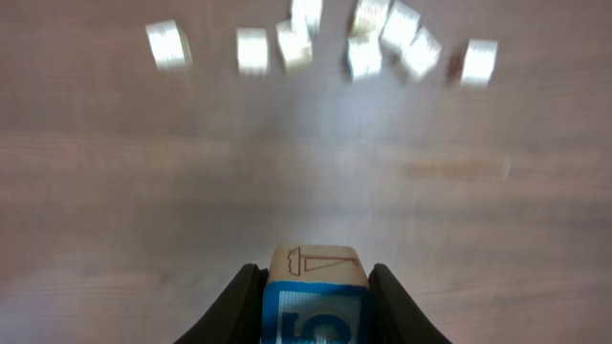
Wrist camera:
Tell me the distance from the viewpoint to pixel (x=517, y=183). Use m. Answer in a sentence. Pixel (x=517, y=183) is at a depth of 0.374 m.
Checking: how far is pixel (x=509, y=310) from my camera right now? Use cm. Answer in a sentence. Looking through the camera, pixel (x=509, y=310) is about 39.0 cm away.
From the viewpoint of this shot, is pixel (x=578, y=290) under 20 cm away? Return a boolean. False
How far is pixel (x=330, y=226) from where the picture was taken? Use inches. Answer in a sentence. Looking through the camera, pixel (x=330, y=226) is about 14.6 in away.
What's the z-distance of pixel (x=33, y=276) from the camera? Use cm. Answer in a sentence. The distance from the camera to pixel (x=33, y=276) is 36.6 cm.
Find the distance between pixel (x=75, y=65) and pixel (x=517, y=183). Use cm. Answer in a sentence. The 3D distance between pixel (x=75, y=65) and pixel (x=517, y=183) comes to 53.3 cm.
